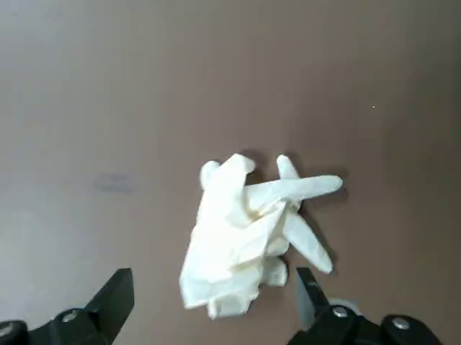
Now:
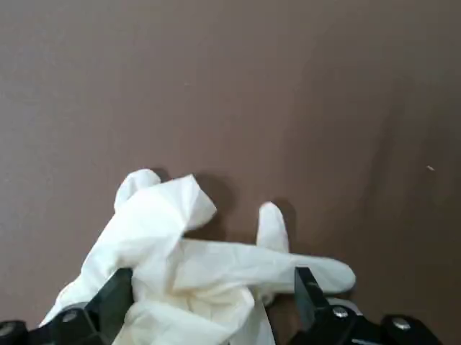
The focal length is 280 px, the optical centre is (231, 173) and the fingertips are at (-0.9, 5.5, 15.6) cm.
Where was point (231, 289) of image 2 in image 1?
[274, 204]
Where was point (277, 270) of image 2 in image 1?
[295, 187]
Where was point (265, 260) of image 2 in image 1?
[287, 185]
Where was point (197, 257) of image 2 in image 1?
[253, 193]
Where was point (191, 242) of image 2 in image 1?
[249, 186]
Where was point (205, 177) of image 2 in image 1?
[247, 151]
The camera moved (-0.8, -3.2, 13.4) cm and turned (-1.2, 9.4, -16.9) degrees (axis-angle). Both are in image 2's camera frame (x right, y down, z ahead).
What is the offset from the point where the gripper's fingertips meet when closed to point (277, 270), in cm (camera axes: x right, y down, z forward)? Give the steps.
Match in image 1: (295, 187)
Lens distortion: small
Without the rotation = (295, 187) rotated by (1.2, -9.4, 16.9) degrees = (243, 192)
Shift in y = 192 − 270 = -78 px
Pixels from centre = 192 − 173 = 19 px
Depth = (focal length × move down − pixels from centre × move ahead) / shift = (280 × (-3.2) − 19 × 13.4) / (-78) = (-896 − 254.6) / (-78) = -1150.6 / (-78) = 14.8 cm
Right of the camera = (x − centre x) × depth / focal length = (277 − 231) × 14.8 / 280 = 2.4 cm
Down from the camera = (y − centre y) × depth / focal length = (270 − 173) × 14.8 / 280 = 5.1 cm
Offset = (right, down, depth) − fingertips = (2.4, 5.1, 14.8) − (-0.9, 5.5, 15.6) = (3.3, -0.4, -0.8) cm
Between the fingers? maybe
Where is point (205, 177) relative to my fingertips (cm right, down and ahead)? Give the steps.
Match in image 1: (247, 151)
Lens distortion: small
Without the rotation = (247, 151) rotated by (1.2, -9.4, 16.9) degrees = (208, 144)
Shift in y = 144 − 177 = -33 px
Pixels from centre = 144 − 173 = -29 px
Depth = (focal length × move down − pixels from centre × move ahead) / shift = (280 × (-3.2) − (-29) × 13.4) / (-33) = (-896 − (-388.6)) / (-33) = -507.4 / (-33) = 15.4 cm
Right of the camera = (x − centre x) × depth / focal length = (205 − 231) × 15.4 / 280 = -1.4 cm
Down from the camera = (y − centre y) × depth / focal length = (177 − 173) × 15.4 / 280 = 0.2 cm
Offset = (right, down, depth) − fingertips = (-1.4, 0.2, 15.4) − (-0.9, 5.5, 15.6) = (-0.5, -5.3, -0.2) cm
Between the fingers? no
